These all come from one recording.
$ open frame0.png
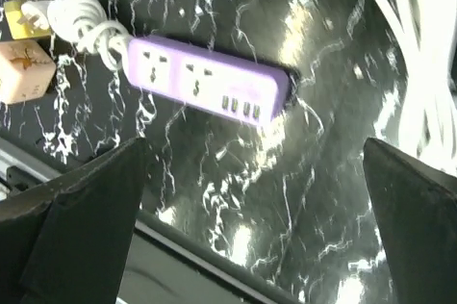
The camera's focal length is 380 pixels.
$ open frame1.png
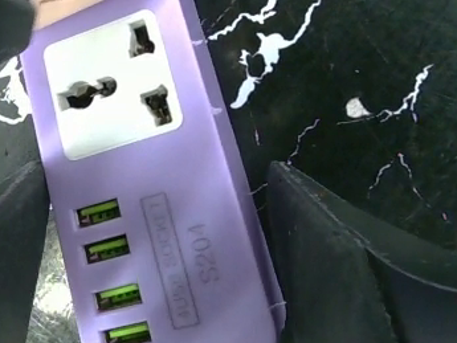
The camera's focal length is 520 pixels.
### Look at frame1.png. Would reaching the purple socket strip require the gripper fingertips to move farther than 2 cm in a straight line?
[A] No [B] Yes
B

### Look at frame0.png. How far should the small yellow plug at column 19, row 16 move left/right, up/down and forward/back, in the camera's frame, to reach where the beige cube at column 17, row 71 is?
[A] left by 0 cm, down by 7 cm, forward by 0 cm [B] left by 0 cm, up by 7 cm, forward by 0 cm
A

